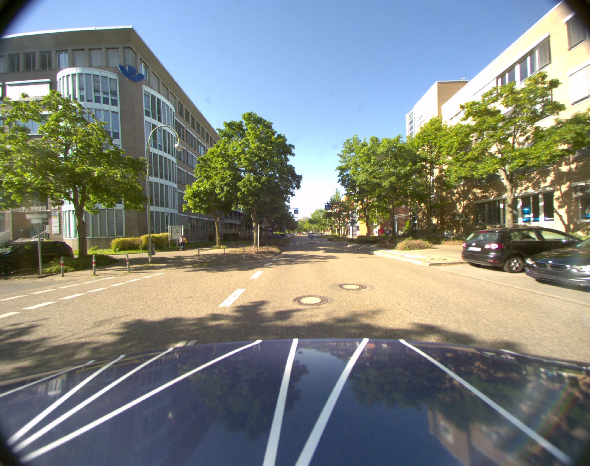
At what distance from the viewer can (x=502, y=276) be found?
24.0 ft

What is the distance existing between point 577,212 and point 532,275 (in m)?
14.7

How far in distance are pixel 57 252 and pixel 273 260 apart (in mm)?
12703

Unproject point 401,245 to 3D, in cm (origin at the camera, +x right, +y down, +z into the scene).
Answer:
(818, 80, 1609)

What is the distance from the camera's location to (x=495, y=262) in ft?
23.7

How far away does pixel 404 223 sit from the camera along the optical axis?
6676 centimetres

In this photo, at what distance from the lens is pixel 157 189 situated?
2534 centimetres

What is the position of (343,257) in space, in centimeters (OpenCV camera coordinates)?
(336, 154, 1480)

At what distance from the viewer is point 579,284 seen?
4.83 meters

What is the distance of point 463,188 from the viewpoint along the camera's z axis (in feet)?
75.2

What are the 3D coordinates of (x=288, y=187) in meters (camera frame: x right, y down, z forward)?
(-0.64, -4.23, 18.38)

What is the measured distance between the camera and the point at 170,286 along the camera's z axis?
7287 millimetres

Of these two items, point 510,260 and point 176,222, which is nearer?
point 510,260

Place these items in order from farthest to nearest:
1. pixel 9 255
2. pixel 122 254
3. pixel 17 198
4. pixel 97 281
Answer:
1. pixel 122 254
2. pixel 17 198
3. pixel 9 255
4. pixel 97 281

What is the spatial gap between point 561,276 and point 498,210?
1828 cm

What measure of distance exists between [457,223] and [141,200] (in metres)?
30.8

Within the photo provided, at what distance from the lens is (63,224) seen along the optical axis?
74.9 ft

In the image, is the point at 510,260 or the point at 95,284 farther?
the point at 95,284

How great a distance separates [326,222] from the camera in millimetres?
77553

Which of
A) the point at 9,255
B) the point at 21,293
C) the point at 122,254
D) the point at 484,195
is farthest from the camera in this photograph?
the point at 484,195

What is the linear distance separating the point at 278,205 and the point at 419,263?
19.3 m

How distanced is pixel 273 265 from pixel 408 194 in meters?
17.2
